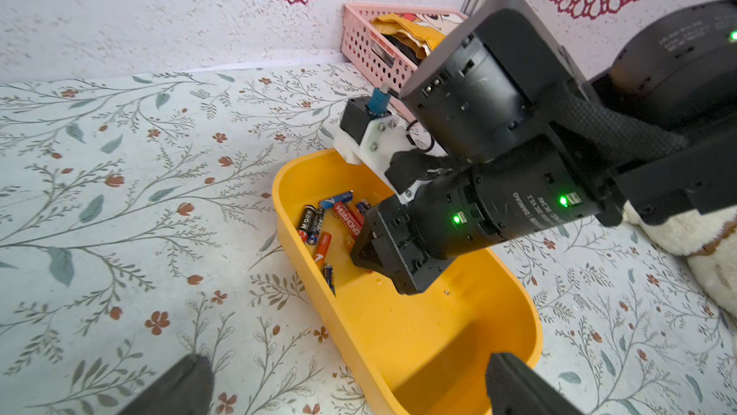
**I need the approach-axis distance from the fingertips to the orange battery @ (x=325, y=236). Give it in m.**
approx. 0.196 m

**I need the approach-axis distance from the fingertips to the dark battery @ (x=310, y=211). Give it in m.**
approx. 0.215 m

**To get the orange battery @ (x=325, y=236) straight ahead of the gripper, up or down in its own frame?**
down

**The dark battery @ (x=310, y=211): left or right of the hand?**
left

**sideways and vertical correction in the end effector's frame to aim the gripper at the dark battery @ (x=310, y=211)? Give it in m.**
0.049 m left, 0.069 m down

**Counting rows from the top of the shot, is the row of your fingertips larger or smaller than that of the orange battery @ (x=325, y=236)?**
larger

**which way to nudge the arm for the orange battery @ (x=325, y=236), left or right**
left

